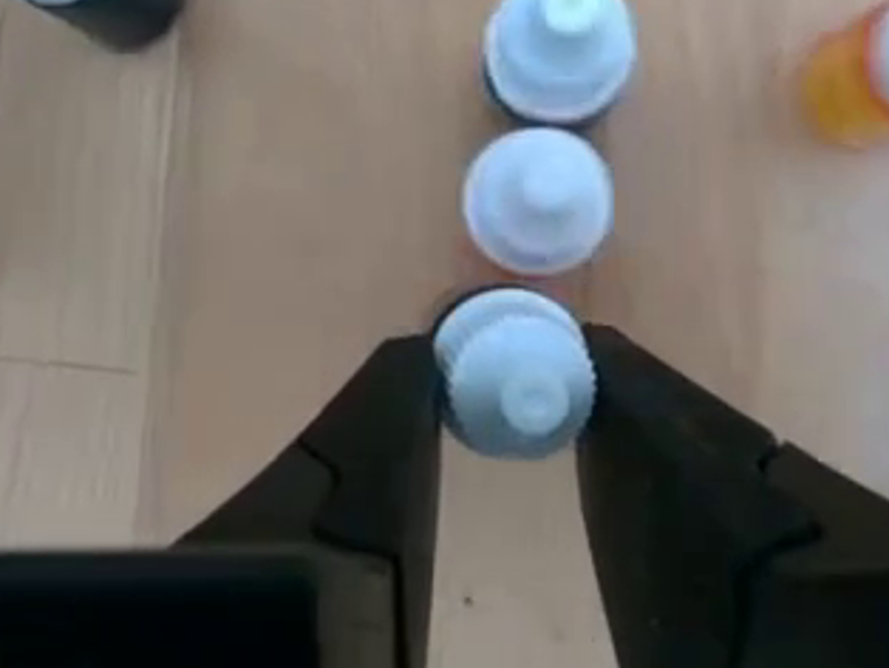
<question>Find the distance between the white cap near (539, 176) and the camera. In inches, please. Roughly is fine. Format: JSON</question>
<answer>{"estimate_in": 4}</answer>
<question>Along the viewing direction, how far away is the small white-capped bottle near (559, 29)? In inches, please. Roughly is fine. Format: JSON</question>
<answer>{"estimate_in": 4}</answer>
